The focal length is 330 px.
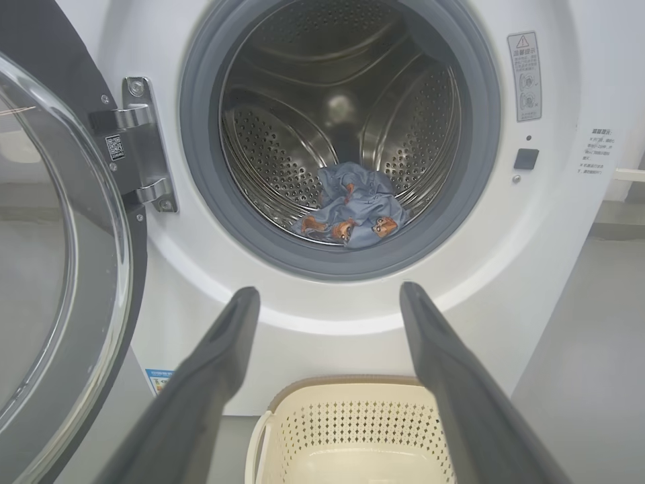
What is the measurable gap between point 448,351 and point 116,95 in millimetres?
388

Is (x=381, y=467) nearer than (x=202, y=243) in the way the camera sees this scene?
No

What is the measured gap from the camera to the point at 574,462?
48.3cm

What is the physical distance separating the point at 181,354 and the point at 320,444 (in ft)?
0.872

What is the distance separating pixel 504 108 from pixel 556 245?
0.173 metres

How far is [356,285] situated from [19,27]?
38.5 centimetres

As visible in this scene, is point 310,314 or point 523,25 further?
point 310,314

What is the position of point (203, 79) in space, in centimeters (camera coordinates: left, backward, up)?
(11.5, -33.0, 15.8)

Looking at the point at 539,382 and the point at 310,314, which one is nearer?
the point at 310,314

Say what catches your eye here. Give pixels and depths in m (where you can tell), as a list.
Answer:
- steel drum [285, 154]
- metal hinge [140, 144]: 0.340 m

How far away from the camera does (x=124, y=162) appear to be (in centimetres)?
32.0

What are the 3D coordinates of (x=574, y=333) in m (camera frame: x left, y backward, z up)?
(-0.631, -0.758, -0.227)

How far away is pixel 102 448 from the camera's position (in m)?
0.519

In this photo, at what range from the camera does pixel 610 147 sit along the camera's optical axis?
316mm

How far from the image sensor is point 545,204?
0.353 m

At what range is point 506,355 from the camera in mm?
458

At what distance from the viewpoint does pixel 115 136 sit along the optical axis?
30.8 centimetres

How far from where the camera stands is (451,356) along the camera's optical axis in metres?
0.072
